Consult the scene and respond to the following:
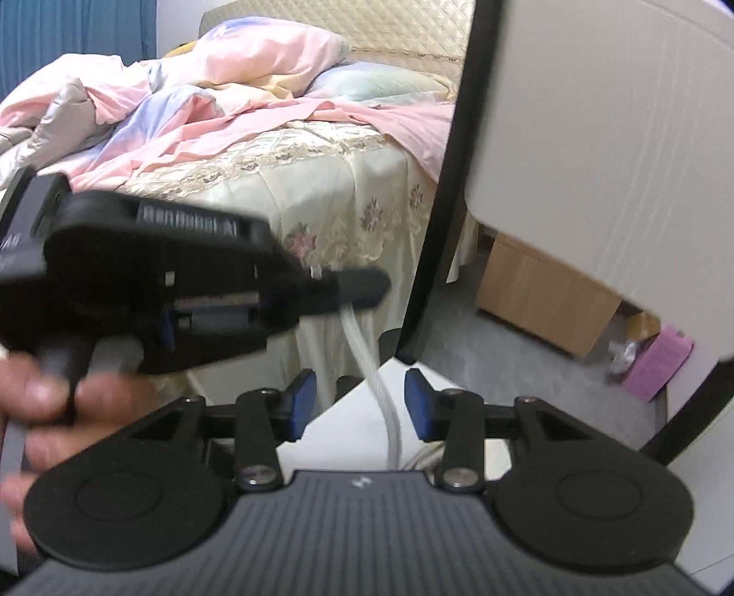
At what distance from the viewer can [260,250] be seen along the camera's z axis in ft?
0.406

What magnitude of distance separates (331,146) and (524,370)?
0.799 metres

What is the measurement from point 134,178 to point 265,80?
23.43 inches

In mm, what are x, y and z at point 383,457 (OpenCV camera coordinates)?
(22, 151, 292)

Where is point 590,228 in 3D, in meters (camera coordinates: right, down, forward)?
(0.179, -0.052, 0.217)

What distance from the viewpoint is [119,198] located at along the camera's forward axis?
93mm

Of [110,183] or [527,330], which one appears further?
[527,330]

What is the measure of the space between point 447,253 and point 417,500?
29.0 centimetres

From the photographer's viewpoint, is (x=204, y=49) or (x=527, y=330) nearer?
(x=204, y=49)

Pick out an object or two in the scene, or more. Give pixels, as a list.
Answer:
- lace [367,358]

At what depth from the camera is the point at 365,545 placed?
38 millimetres

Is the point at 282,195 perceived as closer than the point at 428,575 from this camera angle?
No

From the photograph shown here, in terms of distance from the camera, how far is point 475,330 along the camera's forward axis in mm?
1005

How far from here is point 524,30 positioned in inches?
7.16

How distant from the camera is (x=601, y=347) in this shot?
897 mm

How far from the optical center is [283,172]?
0.403 m

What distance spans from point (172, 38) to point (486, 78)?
9.065 feet

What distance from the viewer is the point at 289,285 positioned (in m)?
0.147
